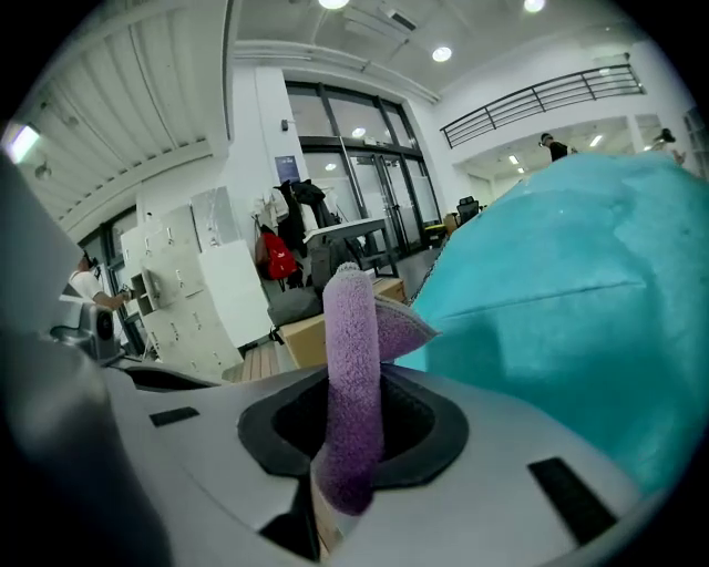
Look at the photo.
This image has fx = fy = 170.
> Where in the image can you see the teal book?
I can't spot any teal book.
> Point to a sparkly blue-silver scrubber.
There isn't a sparkly blue-silver scrubber in this view.
> Give the pixel coordinates of the folded purple cloth.
[355, 356]
